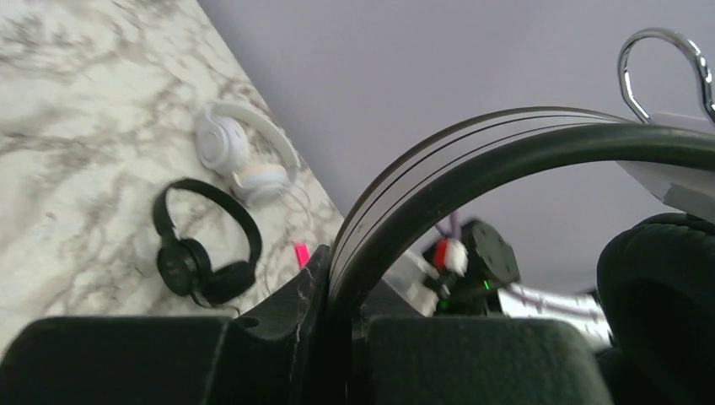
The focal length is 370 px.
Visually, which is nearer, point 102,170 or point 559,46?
point 102,170

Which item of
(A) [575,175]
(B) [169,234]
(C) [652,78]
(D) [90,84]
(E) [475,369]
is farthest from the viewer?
(A) [575,175]

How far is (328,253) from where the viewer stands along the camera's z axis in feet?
0.415

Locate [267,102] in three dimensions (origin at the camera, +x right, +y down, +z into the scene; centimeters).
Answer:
(-20.5, -22.9, 79.9)

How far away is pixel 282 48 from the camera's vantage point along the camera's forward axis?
735 mm

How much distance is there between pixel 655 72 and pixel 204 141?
730 millimetres

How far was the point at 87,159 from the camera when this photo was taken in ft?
1.402

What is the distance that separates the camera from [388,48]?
676 millimetres

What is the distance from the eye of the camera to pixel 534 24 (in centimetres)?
59.3

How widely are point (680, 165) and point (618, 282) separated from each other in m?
0.068

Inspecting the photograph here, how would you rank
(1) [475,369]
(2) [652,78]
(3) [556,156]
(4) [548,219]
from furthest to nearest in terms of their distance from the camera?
(4) [548,219] > (2) [652,78] > (3) [556,156] > (1) [475,369]

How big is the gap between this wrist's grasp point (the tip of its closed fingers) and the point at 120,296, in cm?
37.4

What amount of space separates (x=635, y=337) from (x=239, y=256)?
51.4 centimetres

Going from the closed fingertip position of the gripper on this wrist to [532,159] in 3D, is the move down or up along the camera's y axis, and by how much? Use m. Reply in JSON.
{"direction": "up", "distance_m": 0.029}

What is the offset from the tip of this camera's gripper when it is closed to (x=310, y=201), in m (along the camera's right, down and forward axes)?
(-0.097, -0.031, 0.613)

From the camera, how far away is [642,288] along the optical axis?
13.0 cm

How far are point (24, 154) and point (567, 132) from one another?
0.500 metres

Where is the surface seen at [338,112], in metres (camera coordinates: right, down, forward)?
(-0.047, -0.197, 0.764)

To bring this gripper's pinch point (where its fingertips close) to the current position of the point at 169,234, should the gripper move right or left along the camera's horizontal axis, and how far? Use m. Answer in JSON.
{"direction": "left", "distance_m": 0.222}

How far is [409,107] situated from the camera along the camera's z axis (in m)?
0.717

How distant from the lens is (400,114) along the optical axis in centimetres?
72.9

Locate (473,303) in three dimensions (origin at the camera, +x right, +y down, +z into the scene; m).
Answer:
(0.109, 0.094, 0.354)

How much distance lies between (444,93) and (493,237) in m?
0.426

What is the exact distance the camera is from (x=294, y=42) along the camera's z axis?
72.2 centimetres

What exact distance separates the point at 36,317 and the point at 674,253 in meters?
0.471

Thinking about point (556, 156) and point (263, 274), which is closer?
point (556, 156)

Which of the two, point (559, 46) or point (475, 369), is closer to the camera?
point (475, 369)
